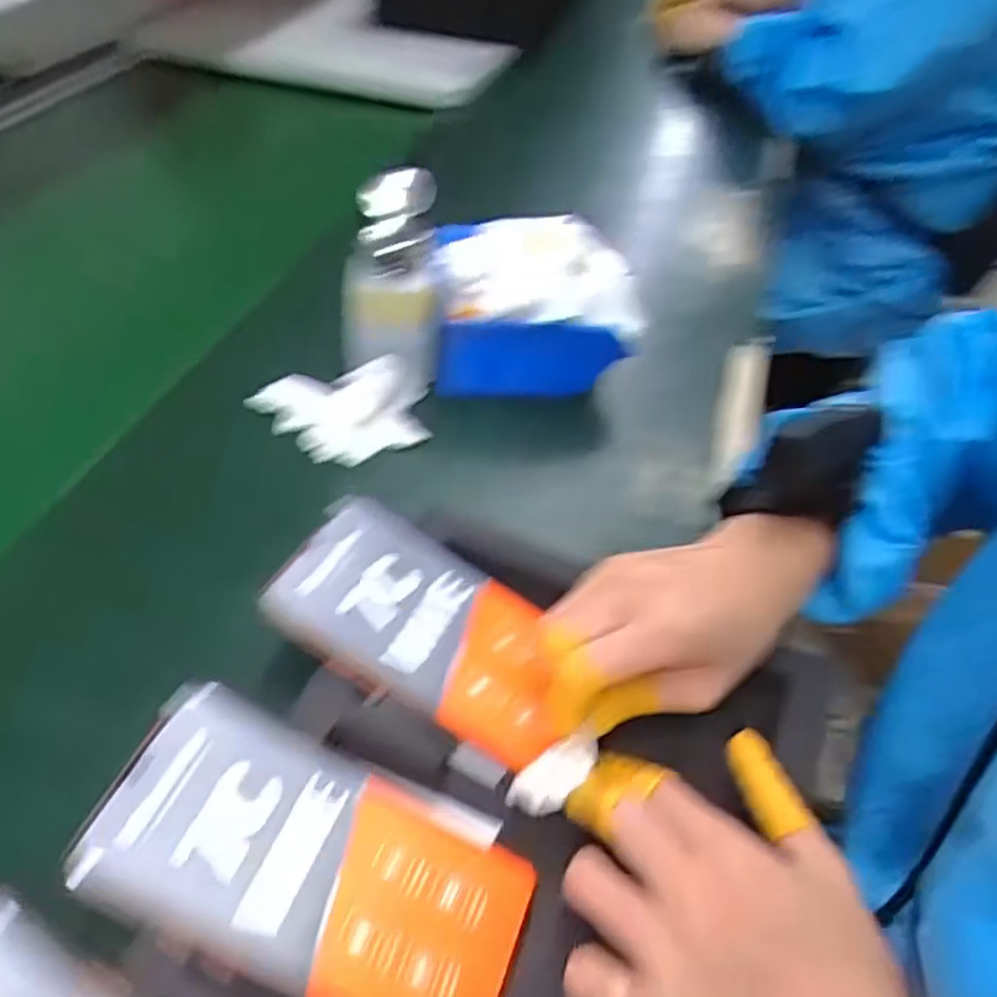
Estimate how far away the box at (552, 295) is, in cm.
53.4
